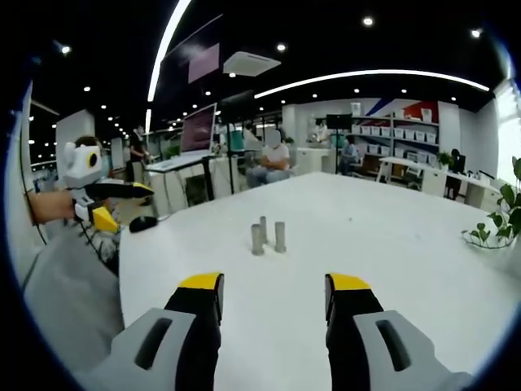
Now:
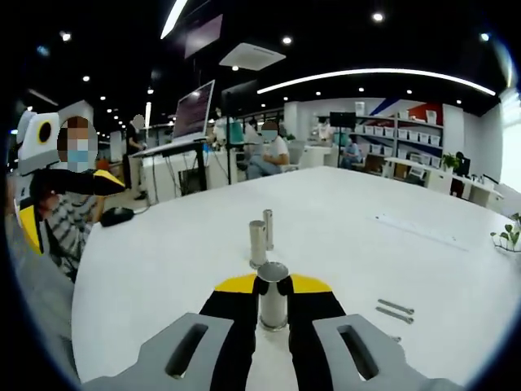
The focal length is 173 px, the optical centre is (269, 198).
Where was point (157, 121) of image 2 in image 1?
[157, 127]
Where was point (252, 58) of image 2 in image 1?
[248, 65]
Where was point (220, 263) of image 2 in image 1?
[232, 253]
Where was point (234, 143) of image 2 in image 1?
[235, 151]
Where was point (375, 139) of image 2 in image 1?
[372, 139]
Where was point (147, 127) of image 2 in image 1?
[148, 133]
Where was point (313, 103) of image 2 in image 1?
[310, 104]
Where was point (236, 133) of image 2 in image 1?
[236, 141]
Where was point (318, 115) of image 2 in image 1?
[316, 116]
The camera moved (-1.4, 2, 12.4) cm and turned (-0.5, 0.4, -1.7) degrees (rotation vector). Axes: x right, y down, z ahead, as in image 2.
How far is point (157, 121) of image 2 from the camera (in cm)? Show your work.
In image 1: (157, 127)
Lens distortion: too large to triangulate
Estimated depth ≈ 419.4 cm
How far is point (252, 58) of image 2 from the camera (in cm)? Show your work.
In image 1: (248, 65)
Lens distortion: too large to triangulate
Estimated depth ≈ 234.7 cm
